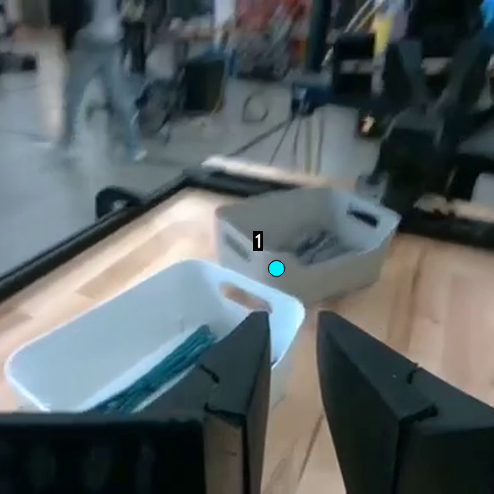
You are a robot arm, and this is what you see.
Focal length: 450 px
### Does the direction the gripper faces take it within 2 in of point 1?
Nope

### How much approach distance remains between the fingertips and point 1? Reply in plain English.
13.2 in from the fingertips.

